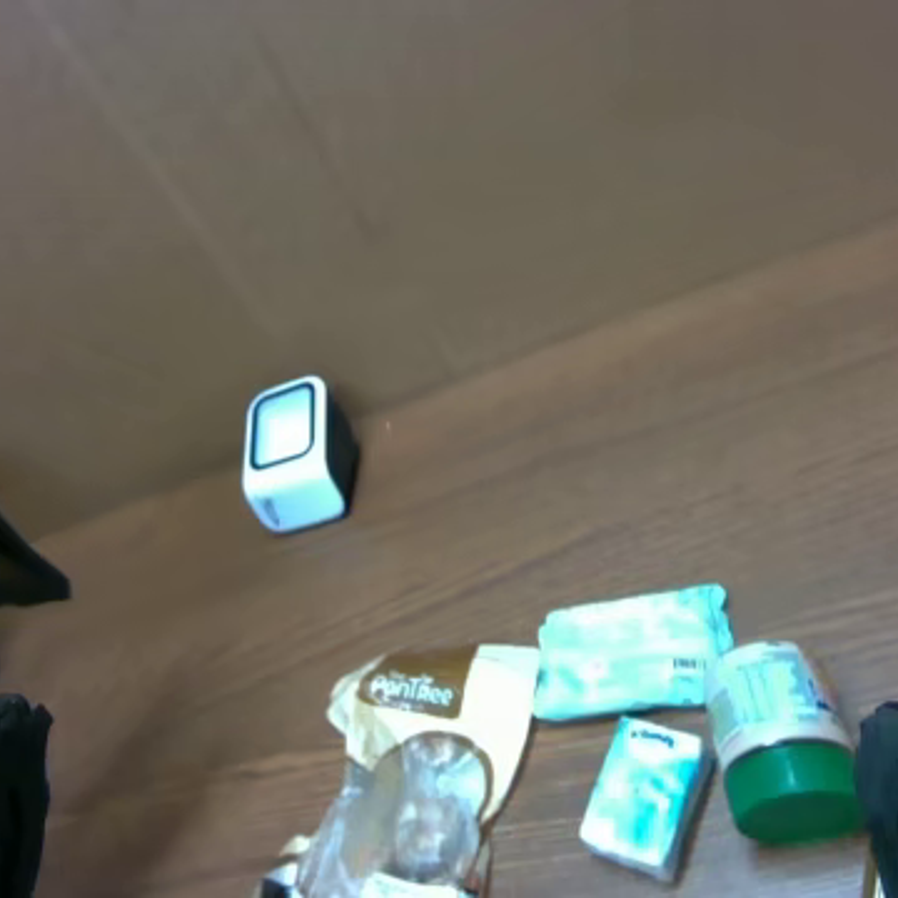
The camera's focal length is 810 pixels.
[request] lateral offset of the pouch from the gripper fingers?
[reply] left: 3.7 cm
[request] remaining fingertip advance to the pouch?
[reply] about 32.2 cm
